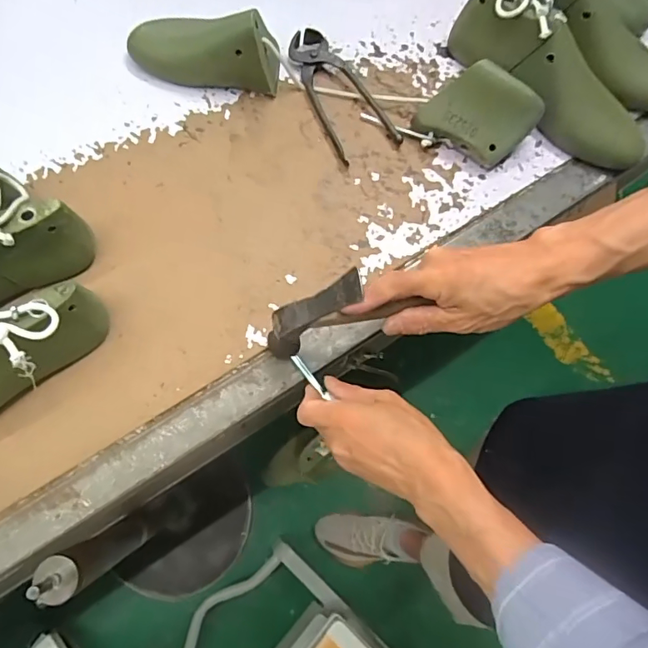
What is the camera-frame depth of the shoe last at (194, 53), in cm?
51.1
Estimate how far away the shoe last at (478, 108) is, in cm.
48.9
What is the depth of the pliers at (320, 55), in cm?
52.6
